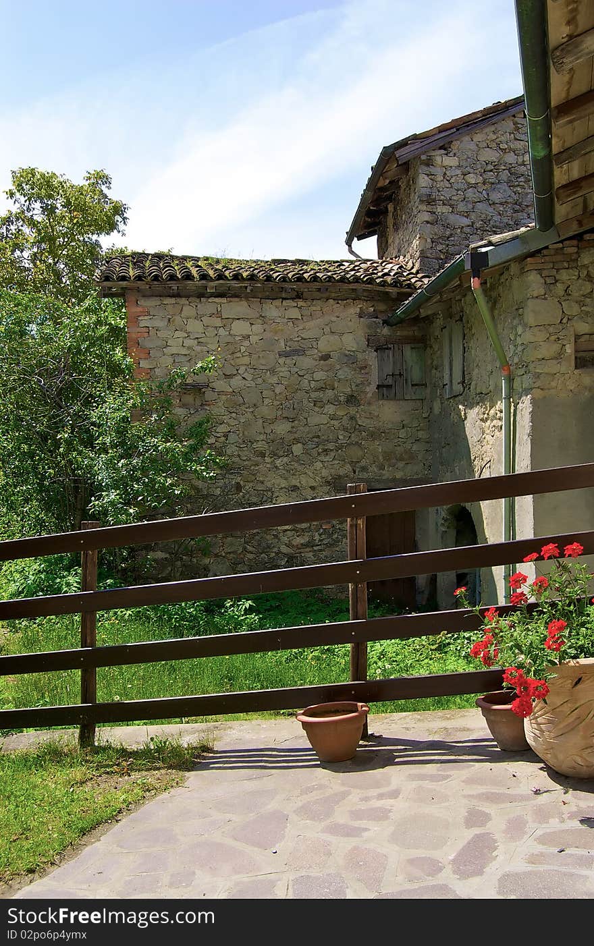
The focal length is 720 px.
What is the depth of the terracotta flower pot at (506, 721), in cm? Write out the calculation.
Edges: (492, 692), (516, 752)
Actual size ≈ 34.0 cm
Size in the image = √((516 − 492)² + (752 − 692)²) = 65 px
Distance = focal length × actual size / size in the image = 720 × 34.0 / 65 = 376.6 cm
